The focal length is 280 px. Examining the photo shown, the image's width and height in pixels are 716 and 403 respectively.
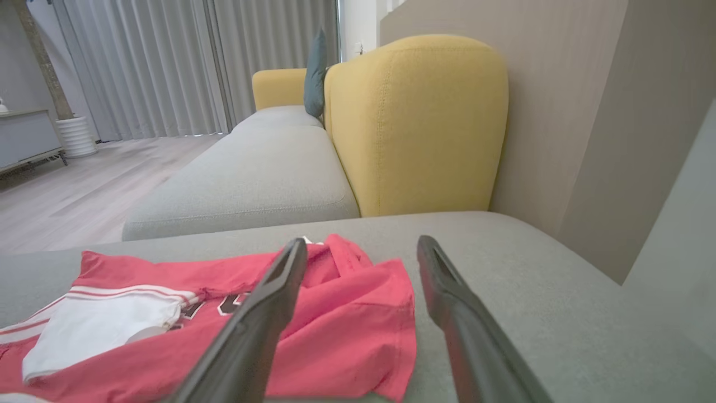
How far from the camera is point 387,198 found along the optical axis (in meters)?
0.627

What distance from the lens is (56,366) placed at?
0.771ft

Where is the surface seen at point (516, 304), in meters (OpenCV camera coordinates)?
(0.177, 0.089, 0.306)

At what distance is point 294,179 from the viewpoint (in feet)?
2.455

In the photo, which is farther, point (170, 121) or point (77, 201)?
point (170, 121)

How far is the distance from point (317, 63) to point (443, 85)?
4.671ft

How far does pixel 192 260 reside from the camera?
0.383 meters

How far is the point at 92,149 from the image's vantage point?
2.751m

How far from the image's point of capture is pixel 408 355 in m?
0.218

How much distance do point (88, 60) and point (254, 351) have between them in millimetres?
4535

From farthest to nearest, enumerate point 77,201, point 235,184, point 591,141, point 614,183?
point 77,201
point 235,184
point 614,183
point 591,141

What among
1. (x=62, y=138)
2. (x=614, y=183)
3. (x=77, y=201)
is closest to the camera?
(x=614, y=183)

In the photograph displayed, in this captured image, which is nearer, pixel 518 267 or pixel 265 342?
pixel 265 342

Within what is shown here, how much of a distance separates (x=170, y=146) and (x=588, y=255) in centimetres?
345.2

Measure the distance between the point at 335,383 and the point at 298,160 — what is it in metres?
0.779

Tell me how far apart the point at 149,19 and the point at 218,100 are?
102.7cm

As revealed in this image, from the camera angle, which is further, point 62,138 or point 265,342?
point 62,138

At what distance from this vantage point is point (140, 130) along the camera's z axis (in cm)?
332.4

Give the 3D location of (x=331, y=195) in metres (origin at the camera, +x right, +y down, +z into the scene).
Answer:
(-0.068, -0.073, 0.708)

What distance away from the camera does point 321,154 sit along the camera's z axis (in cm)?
100.5

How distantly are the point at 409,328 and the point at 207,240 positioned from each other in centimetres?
36.0

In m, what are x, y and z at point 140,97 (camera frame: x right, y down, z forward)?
(-2.568, -1.497, 3.178)

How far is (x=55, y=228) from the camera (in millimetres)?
1321
